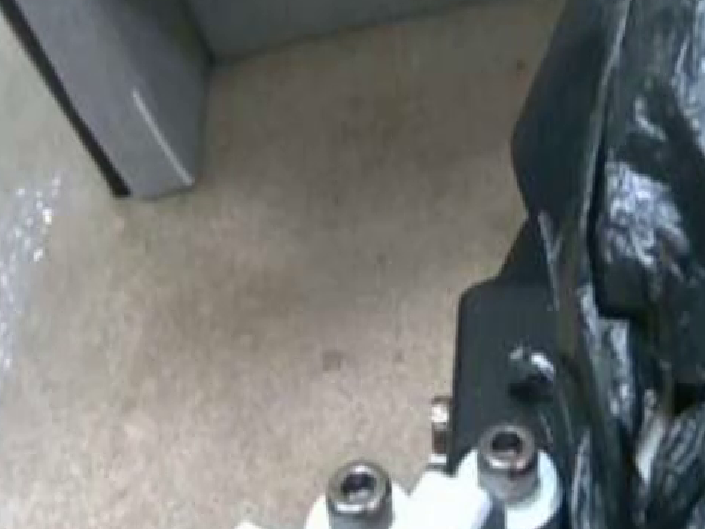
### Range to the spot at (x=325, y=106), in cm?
It's 58.2 cm away.

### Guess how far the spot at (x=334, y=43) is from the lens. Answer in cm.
61.2 cm or so.

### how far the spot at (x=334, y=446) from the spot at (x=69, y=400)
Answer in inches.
~7.3 in

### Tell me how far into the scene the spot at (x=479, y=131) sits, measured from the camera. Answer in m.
0.538 m from the camera.

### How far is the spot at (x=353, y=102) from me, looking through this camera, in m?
Around 0.578 m.

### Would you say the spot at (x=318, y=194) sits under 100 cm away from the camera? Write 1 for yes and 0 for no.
1

